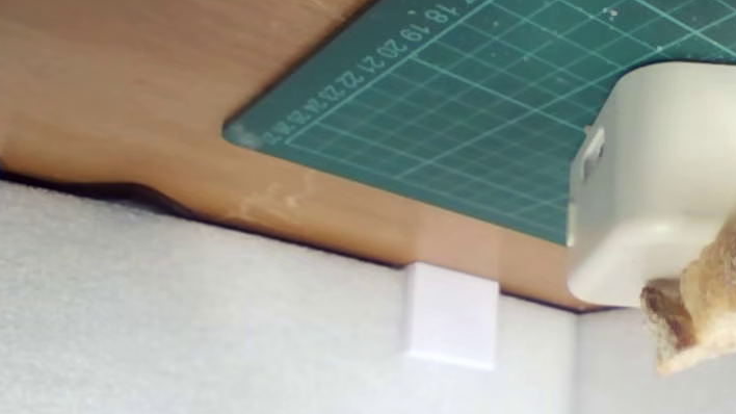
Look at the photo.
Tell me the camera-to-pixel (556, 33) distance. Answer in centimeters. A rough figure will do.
25

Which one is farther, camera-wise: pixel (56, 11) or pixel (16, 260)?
pixel (16, 260)

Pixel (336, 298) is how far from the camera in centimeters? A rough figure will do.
51

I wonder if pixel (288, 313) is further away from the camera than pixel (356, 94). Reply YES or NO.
YES

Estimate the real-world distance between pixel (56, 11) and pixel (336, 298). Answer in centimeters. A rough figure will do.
28

